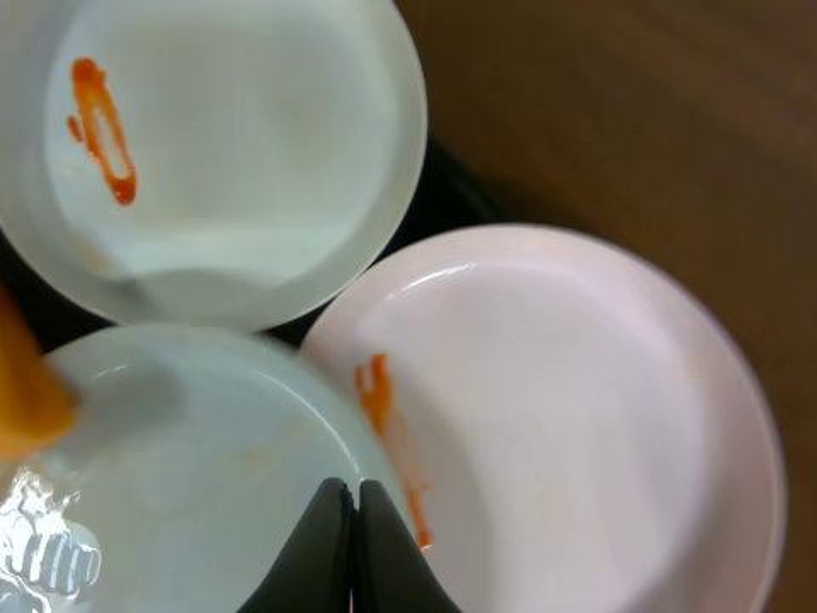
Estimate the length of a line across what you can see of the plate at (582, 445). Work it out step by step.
True size ≈ 14.6 cm
Edges: (425, 523), (729, 340)
Size in pixels = √((729 - 425)² + (523 - 340)²) = 355 px
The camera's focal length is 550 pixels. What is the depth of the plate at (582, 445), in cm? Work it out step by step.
Depth = focal length × true size / size in pixels = 550 × 14.6 / 355 = 22.6 cm
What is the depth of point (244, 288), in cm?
24.5
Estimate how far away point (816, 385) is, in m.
0.270
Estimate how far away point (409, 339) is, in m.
0.246
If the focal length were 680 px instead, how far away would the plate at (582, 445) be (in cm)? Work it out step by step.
Depth = focal length × true size / size in pixels = 680 × 14.6 / 355 = 28.0 cm
